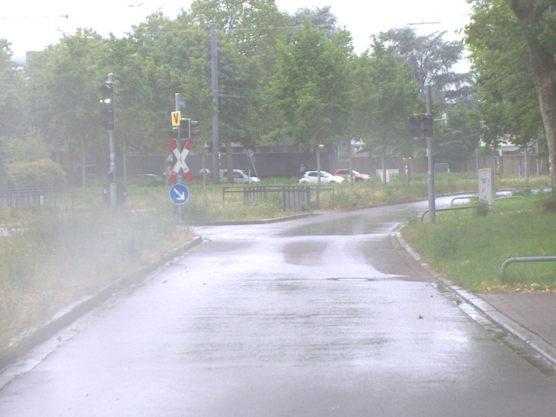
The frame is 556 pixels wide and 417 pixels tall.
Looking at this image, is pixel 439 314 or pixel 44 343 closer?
pixel 44 343

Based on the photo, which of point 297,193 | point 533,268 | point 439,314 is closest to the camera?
point 439,314

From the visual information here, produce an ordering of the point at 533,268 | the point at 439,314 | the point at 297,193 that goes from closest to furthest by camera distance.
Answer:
the point at 439,314
the point at 533,268
the point at 297,193

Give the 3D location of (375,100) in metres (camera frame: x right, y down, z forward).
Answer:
(4.23, -4.63, 76.18)

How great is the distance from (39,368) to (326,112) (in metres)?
56.0

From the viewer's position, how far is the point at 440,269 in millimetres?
26975

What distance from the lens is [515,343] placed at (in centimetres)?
1561

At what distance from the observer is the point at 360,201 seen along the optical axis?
6670 centimetres

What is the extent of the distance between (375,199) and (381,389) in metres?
57.1

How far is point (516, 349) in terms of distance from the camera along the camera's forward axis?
15.0 meters

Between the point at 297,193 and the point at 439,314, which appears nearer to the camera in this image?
the point at 439,314

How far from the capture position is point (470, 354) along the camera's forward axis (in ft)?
48.3

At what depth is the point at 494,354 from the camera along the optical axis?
14.6 m

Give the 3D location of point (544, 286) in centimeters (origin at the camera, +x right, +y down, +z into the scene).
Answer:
(326, 95, 2153)

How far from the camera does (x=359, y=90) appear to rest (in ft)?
228

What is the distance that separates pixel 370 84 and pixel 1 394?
5832 cm

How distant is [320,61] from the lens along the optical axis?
69992mm

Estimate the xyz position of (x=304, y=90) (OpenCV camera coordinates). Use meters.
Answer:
(1.06, -4.67, 70.51)

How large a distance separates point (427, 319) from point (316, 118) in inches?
2068

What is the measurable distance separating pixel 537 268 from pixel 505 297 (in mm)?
2161

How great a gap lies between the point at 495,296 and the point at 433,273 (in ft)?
18.2

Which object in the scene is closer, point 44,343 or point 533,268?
point 44,343

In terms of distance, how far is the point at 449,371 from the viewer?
44.0 ft
